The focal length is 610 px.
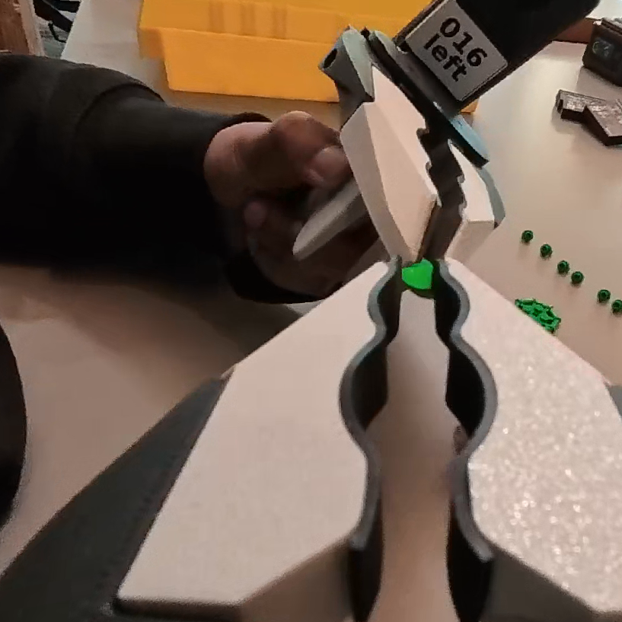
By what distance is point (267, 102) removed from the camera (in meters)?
0.529

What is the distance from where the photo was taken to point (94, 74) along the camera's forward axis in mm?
338

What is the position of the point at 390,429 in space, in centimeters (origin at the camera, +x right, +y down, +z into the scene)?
(3.8, 5.2, 26.7)

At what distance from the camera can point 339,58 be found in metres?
0.211

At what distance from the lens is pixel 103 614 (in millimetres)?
68

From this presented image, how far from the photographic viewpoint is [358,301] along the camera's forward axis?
11.3 centimetres

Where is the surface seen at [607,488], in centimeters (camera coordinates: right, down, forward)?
(3.8, 2.2, 7.1)

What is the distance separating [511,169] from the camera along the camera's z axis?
1.550 ft

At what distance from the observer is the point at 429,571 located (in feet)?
0.715

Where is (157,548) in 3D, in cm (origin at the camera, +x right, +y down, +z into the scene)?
(-1.6, 2.7, 7.3)

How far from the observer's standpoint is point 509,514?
0.070 m

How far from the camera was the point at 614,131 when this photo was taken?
0.522 m
